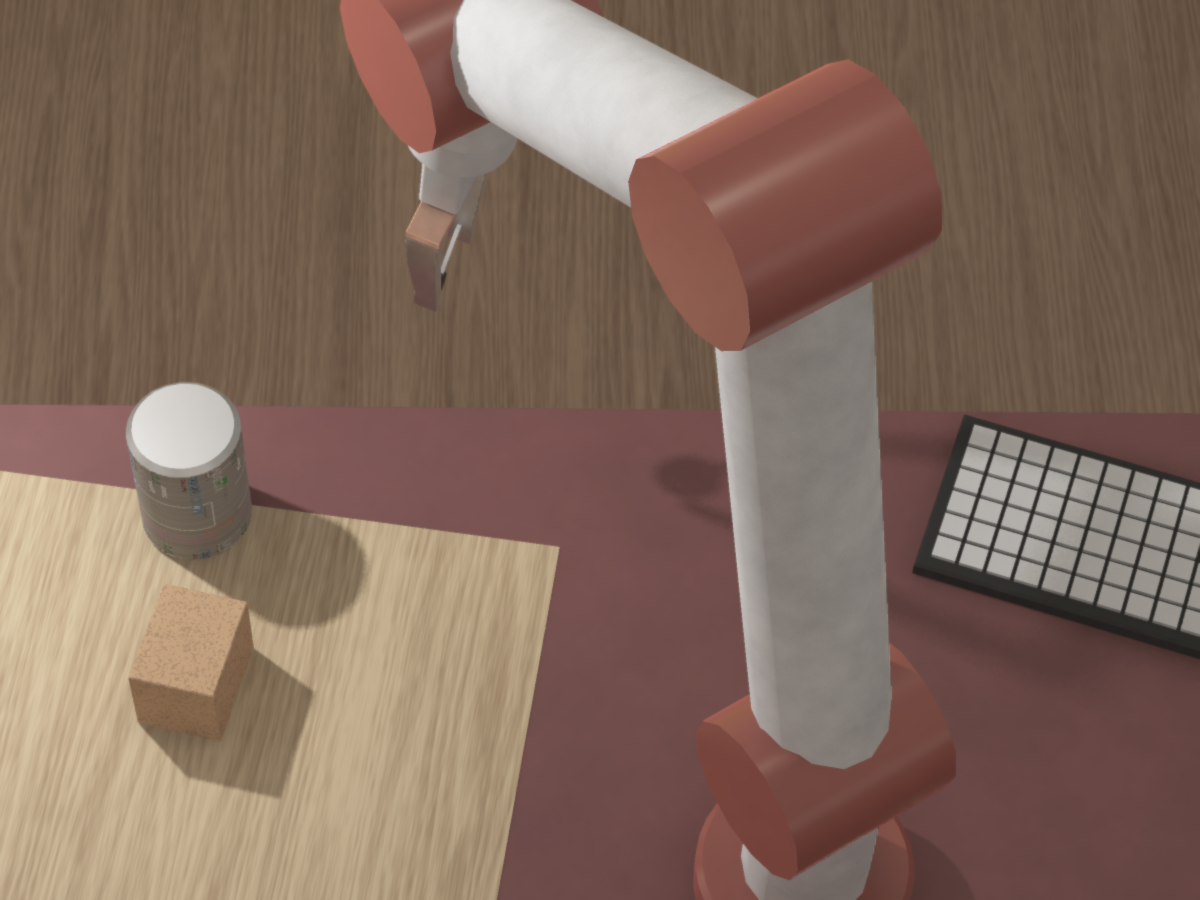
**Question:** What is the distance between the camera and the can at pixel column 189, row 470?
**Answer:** About 1.96 metres.

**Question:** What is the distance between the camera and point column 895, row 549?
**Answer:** About 2.07 metres.

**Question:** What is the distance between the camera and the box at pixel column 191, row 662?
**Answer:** About 1.94 metres.

